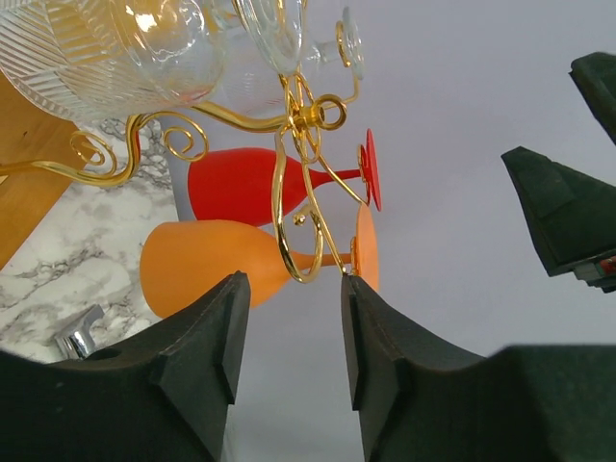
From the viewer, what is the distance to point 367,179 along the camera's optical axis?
328 millimetres

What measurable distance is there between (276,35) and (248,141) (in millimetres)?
445

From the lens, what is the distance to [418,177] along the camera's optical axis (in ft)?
1.619

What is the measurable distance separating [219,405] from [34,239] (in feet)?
1.273

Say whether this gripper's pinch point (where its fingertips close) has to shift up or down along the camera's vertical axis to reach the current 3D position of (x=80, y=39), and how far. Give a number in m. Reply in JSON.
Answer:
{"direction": "up", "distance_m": 0.094}

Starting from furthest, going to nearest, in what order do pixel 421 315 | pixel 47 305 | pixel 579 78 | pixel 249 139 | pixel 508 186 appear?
1. pixel 249 139
2. pixel 421 315
3. pixel 508 186
4. pixel 47 305
5. pixel 579 78

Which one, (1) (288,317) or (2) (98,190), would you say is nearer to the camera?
(2) (98,190)

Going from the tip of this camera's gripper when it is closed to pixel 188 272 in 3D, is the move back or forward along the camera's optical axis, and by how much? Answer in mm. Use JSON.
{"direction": "forward", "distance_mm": 125}

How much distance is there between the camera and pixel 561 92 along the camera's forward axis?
41.7cm

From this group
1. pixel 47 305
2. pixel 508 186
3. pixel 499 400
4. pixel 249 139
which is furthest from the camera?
pixel 249 139

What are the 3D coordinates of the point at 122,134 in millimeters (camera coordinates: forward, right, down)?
(502, -253, -136)

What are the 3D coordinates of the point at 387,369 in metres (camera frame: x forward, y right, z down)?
(0.068, 0.014, 0.024)

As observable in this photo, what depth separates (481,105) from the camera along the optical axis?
0.449 meters

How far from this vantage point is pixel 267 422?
2.218 ft

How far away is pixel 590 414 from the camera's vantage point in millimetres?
30

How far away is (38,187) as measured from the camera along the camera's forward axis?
1.232 ft

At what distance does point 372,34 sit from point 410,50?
0.177 ft

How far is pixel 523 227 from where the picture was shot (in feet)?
1.519

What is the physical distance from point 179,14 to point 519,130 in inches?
16.63

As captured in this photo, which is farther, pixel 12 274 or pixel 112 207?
pixel 112 207

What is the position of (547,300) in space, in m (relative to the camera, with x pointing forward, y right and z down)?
(0.472, 0.298, 0.082)

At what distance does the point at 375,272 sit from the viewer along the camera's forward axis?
0.288 metres

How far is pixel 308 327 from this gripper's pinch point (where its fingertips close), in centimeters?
47.1

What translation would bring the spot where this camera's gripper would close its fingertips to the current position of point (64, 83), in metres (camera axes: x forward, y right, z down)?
(0.006, -0.096, -0.082)

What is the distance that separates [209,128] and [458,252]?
16.30 inches

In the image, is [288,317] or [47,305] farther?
[288,317]

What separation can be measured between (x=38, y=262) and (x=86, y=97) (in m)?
0.310
